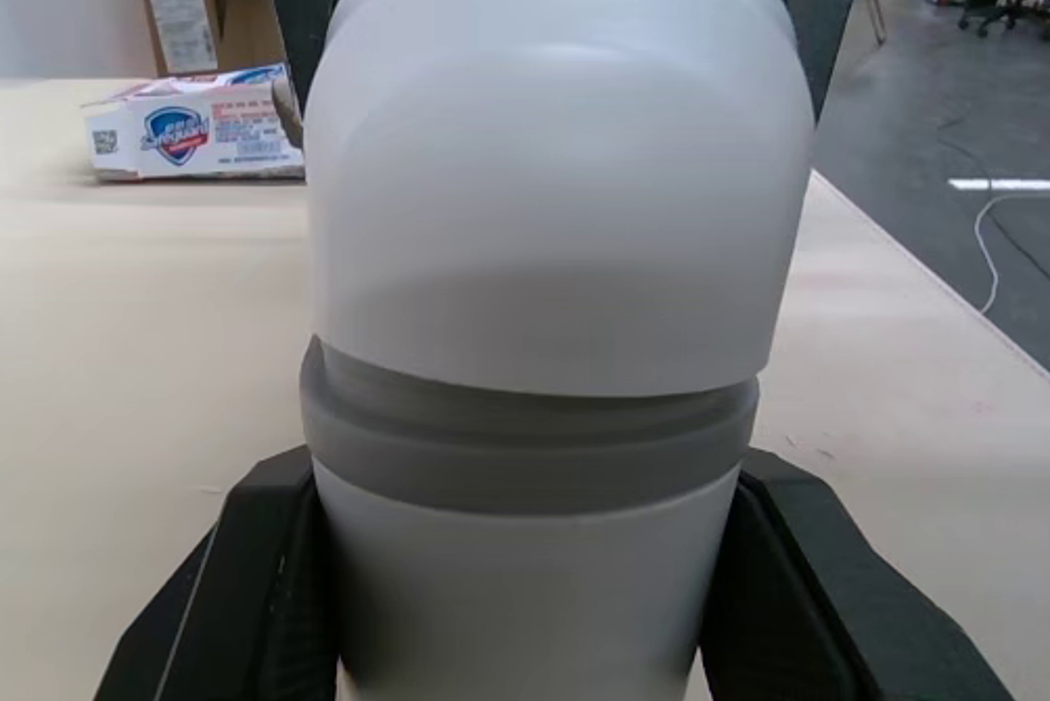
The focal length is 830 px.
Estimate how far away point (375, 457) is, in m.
0.069
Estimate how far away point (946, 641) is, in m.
0.062
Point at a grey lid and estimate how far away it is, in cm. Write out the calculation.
Pixel: (415, 440)
Edges: (303, 417), (738, 458)
Size in pixels = √((738 - 303)² + (458 - 417)²) = 437 px
Physical size ≈ 3.8 cm
Distance from the camera = focal length × physical size / size in pixels = 830 × 3.8 / 437 = 7.2 cm
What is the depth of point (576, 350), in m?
0.062
